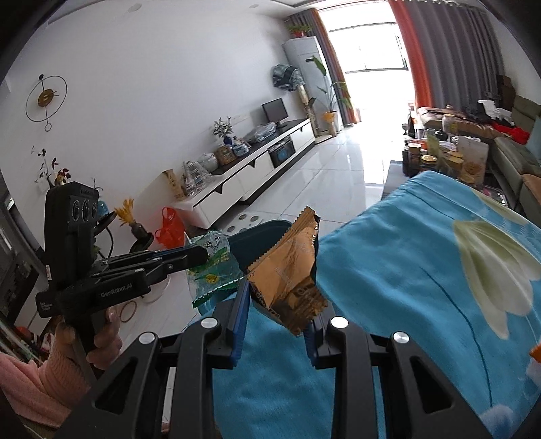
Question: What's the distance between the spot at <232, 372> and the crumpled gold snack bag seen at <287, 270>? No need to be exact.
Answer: 13 cm.

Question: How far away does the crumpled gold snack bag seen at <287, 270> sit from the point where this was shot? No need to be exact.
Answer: 9 cm.

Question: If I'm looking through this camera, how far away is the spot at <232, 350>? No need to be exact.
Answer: 7 cm.

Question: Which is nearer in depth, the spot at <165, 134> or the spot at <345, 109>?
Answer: The spot at <165, 134>.

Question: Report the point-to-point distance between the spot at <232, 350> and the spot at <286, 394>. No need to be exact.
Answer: 11 cm.

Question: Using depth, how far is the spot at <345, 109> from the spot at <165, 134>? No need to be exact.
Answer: 274 cm.

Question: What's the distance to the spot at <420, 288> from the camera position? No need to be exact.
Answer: 16 cm.

